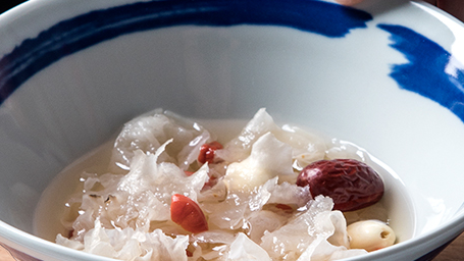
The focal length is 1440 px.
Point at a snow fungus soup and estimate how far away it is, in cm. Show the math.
Pixel: (224, 198)
Edge pixels: (44, 195), (405, 198)
Apparent size = √((405 - 44)² + (198 - 195)²) = 361 px
True size ≈ 13.1 cm
Distance = focal length × true size / apparent size = 1440 × 13.1 / 361 = 52.3 cm
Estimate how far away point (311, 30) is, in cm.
55.6
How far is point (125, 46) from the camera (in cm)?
55.3
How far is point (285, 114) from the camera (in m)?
0.572
